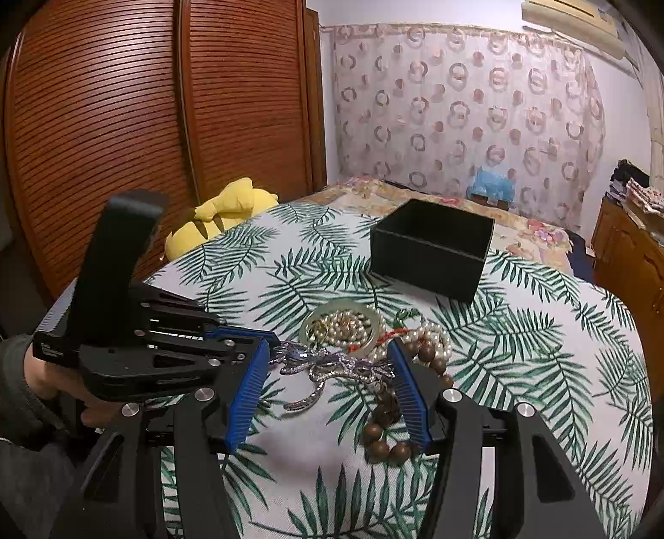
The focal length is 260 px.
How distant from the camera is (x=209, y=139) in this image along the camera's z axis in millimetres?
863

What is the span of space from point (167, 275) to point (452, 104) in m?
2.130

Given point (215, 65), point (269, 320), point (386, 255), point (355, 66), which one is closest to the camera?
point (269, 320)

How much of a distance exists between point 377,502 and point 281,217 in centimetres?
45.7

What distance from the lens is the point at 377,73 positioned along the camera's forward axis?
172.7cm

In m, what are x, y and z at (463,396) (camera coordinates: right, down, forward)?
(0.043, 0.041, 0.071)

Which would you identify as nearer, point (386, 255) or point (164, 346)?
point (164, 346)

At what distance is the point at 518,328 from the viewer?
21.6 centimetres

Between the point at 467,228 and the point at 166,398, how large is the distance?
15.82 inches

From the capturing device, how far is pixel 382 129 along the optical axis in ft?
6.527

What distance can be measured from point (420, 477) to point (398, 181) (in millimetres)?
2286

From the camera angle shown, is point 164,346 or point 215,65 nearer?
point 164,346

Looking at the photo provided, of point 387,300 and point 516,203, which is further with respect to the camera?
point 516,203

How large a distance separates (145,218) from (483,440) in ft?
0.496

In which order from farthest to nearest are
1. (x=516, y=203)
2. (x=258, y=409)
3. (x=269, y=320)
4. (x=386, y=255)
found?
(x=516, y=203)
(x=386, y=255)
(x=269, y=320)
(x=258, y=409)

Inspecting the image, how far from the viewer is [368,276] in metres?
0.309

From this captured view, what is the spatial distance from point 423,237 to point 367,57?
7.202 ft

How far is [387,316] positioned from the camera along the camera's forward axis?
0.825ft

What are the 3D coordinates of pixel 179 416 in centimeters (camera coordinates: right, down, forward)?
(-4.5, 4.3, 5.9)

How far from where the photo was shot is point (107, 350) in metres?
0.092

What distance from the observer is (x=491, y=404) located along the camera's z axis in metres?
0.157

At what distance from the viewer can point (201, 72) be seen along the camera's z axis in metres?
0.698

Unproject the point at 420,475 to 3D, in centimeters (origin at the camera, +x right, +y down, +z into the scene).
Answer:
(5.8, 13.2, 12.4)
